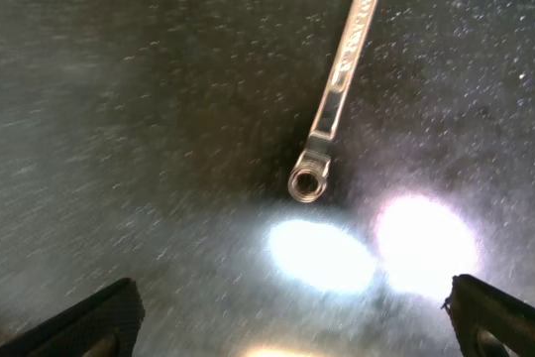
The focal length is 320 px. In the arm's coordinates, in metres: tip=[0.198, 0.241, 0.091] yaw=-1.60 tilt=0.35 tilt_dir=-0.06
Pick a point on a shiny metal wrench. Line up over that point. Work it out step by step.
Shiny metal wrench: pixel (308, 177)
Going straight down, the gripper lands at: (296, 224)
Gap right in the picture ≈ 0.006 m
Gap up in the picture ≈ 0.027 m
Picture right, in the arm's axes = (cos(yaw), sin(yaw)) = (cos(-1.60), sin(-1.60)) = (-0.029, -1.000)
Picture up, in the arm's axes = (-sin(yaw), cos(yaw)) = (1.000, -0.029)
Move = gap right × picture right + gap up × picture up = 0.006 × (-0.029, -1.000) + 0.027 × (1.000, -0.029) = (0.027, -0.007) m
Target = tip + move = (0.198, 0.241) + (0.027, -0.007) = (0.225, 0.234) m
Length of the move = √(0.027² + (-0.007)²) = 0.028 m
Already lined up (within 0.02 m)? 0.028 ≥ 0.02, so no
